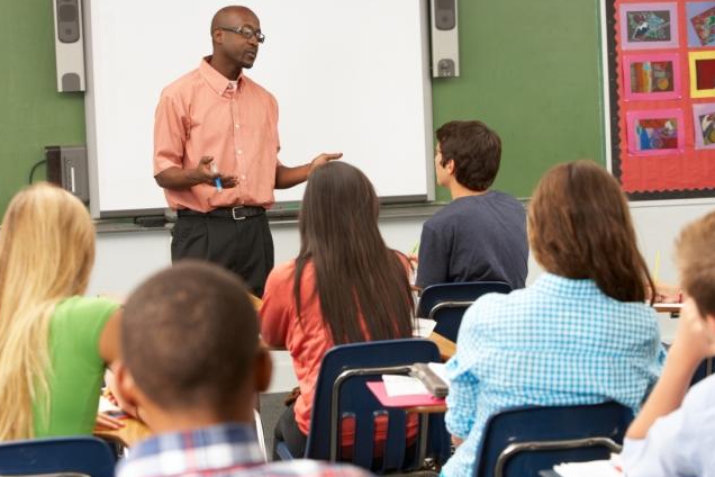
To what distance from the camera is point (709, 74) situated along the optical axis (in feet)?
22.5

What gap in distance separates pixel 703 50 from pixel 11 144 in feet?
12.1

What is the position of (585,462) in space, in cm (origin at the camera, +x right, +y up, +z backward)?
(42, -41, -230)

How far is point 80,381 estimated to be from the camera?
8.48 ft

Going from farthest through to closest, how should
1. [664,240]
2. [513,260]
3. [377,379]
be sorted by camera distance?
[664,240], [513,260], [377,379]

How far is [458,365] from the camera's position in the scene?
105 inches

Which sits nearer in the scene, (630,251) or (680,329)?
(680,329)

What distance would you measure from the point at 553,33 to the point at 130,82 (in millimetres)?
2251

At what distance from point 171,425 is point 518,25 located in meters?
5.71

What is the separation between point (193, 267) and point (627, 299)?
1554 millimetres

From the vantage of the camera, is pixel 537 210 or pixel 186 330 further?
pixel 537 210

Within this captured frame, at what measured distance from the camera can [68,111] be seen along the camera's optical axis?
6.28 meters

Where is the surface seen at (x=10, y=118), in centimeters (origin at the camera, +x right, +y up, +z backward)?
(-173, 60, -625)

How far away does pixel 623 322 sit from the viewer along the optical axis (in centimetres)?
261

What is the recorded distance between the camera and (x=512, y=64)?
669cm

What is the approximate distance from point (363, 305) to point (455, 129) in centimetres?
146

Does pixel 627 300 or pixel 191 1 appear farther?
pixel 191 1

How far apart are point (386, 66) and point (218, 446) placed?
5.46 m

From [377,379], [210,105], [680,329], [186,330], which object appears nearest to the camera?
[186,330]

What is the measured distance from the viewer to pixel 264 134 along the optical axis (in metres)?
5.86

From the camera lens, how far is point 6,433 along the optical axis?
101 inches

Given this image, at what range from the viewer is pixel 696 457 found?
1.91 m

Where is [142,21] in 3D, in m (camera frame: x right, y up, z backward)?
(-1.07, 1.08, -6.26)
